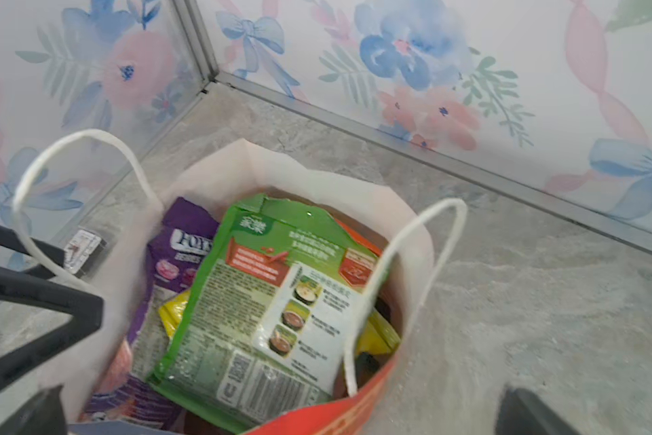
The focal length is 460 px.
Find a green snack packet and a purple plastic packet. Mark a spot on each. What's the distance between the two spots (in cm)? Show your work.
Green snack packet: pixel (248, 364), depth: about 29.9 cm
Purple plastic packet: pixel (180, 246), depth: about 31.9 cm
Gap in the image plane: about 8.5 cm
Depth gap = 31.9 - 29.9 = 2.0 cm
Distance = sqrt(gap in the image plane^2 + depth gap^2) = sqrt(8.5^2 + 2.0^2) = 8.7 cm
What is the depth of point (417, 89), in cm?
60.9
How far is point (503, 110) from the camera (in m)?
0.550
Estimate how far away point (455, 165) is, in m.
0.625
